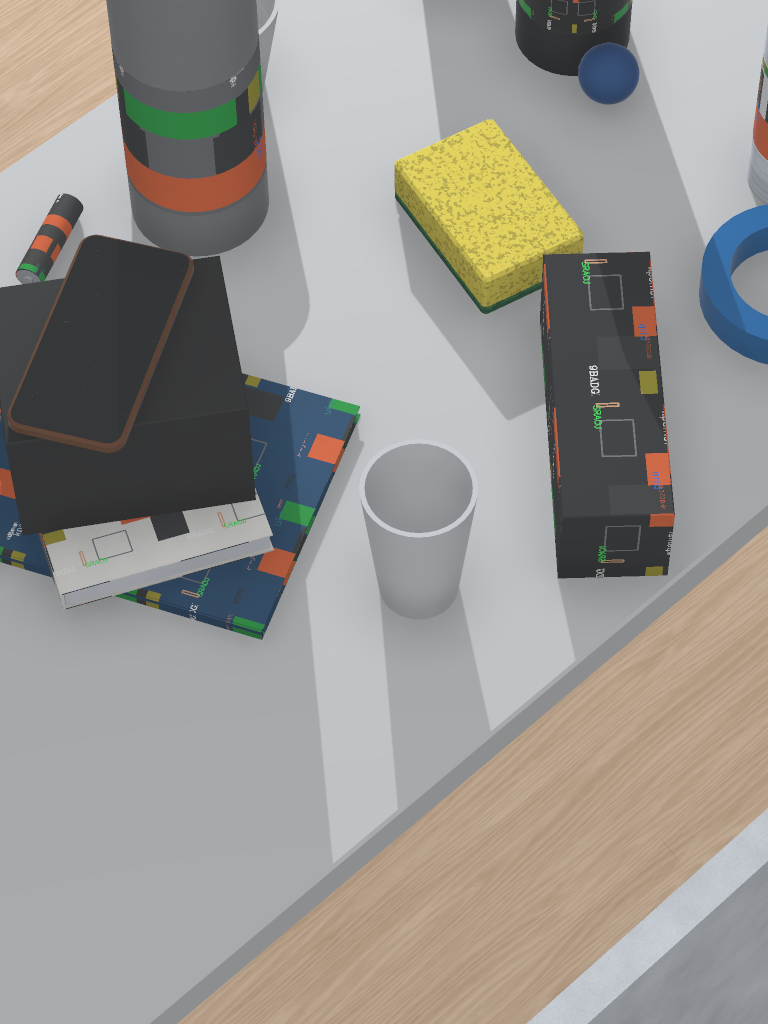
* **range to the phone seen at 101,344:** 1.8 m
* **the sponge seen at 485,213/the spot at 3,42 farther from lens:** the spot at 3,42
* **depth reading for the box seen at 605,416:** 1.8 m
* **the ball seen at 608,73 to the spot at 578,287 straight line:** 0.2 m
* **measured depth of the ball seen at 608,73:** 2.0 m
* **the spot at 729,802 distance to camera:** 2.5 m
